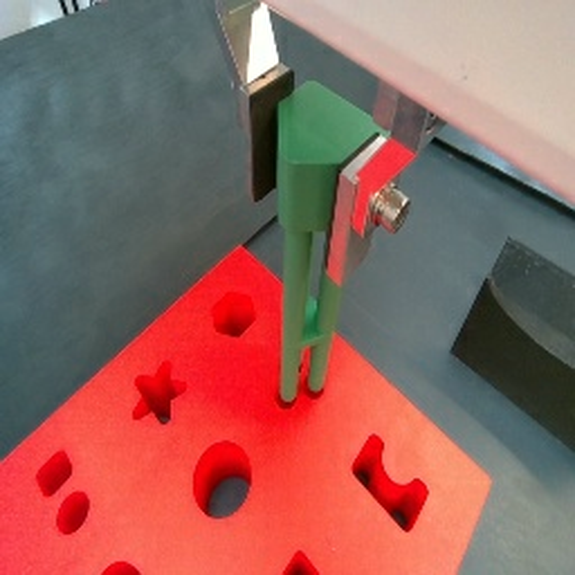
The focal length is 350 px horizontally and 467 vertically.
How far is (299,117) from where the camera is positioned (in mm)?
136

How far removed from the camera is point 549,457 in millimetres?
272

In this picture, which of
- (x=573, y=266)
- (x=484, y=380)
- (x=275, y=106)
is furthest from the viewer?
(x=573, y=266)

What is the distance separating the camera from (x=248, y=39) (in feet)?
0.41

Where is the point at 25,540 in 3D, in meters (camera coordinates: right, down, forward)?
(-0.145, 0.107, 0.199)

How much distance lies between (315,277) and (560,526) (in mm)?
241

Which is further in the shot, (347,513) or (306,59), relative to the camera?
(306,59)

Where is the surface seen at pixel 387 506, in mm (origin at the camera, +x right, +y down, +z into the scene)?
(72, 110, 237)

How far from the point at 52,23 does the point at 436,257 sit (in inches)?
15.48

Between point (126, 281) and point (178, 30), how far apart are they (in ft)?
0.63

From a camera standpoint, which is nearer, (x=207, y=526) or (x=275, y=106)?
(x=275, y=106)

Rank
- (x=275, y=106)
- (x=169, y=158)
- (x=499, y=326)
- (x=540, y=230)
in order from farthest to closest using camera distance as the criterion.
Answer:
1. (x=540, y=230)
2. (x=169, y=158)
3. (x=499, y=326)
4. (x=275, y=106)

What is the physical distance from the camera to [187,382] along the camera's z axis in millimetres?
248

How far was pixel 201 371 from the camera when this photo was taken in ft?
0.83

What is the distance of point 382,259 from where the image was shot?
0.38 meters

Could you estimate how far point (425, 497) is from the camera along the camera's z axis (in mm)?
211

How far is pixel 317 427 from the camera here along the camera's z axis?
0.760ft

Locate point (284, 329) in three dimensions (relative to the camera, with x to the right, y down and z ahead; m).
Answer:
(0.002, 0.016, 0.187)

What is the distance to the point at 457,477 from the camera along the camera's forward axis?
0.704ft

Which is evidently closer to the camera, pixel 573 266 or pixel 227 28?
pixel 227 28

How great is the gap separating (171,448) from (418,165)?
0.40 metres

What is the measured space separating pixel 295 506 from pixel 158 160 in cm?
25.7

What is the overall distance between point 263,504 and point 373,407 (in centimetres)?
8.7
